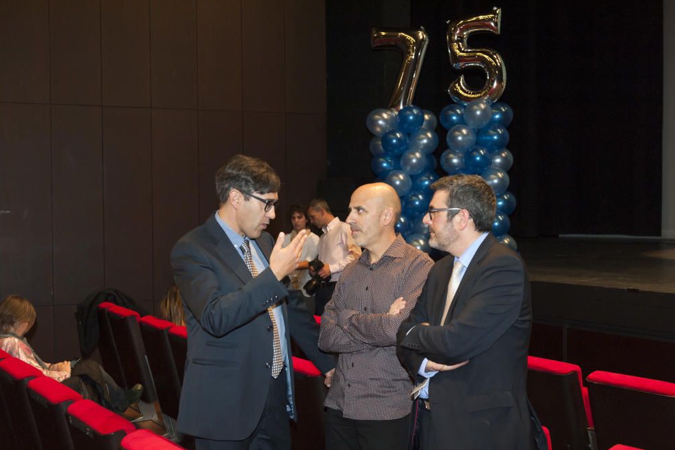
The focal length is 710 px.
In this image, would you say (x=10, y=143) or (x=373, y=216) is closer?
(x=373, y=216)

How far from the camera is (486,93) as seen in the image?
6.66 m

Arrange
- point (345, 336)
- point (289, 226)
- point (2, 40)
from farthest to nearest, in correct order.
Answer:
point (289, 226)
point (2, 40)
point (345, 336)

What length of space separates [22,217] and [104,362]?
2.27 meters

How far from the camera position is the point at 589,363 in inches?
166

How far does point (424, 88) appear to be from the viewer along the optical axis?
362 inches

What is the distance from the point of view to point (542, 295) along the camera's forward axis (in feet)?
15.4

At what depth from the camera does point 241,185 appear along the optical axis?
7.39ft

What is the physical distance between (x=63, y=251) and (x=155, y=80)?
73.1 inches

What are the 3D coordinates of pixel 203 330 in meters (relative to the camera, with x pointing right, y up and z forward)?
(-0.41, -0.32, 2.20)

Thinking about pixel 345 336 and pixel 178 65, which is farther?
pixel 178 65

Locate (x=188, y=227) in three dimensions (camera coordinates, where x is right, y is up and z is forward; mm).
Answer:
(-1482, -24, 7113)

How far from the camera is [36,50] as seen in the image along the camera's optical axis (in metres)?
6.45

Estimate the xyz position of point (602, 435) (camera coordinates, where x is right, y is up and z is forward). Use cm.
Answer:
(93, -74, 249)

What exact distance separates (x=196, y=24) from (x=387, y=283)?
5389 mm

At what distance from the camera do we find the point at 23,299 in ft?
13.8

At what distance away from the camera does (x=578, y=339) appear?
4.37m

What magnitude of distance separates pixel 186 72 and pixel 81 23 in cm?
106

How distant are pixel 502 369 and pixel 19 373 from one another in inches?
66.1

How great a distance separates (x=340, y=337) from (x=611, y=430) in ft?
3.24

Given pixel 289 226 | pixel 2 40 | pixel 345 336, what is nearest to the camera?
pixel 345 336

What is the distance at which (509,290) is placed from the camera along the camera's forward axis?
2.03 metres

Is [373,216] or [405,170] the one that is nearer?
[373,216]
